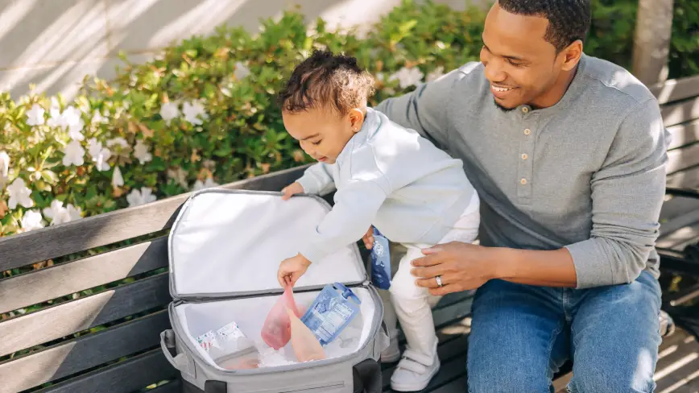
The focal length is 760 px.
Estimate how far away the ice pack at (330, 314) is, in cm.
227.3
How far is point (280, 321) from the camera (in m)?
2.303
